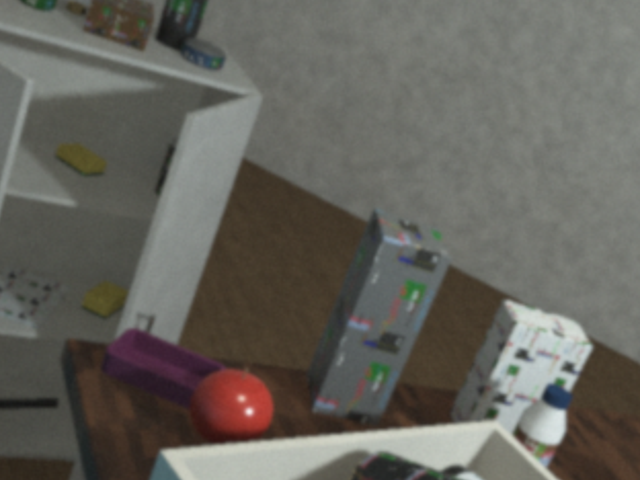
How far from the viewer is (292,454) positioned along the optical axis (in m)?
0.91

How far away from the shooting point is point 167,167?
2324 mm

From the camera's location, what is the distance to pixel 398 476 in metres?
0.89

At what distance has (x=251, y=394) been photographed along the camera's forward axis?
0.99 m
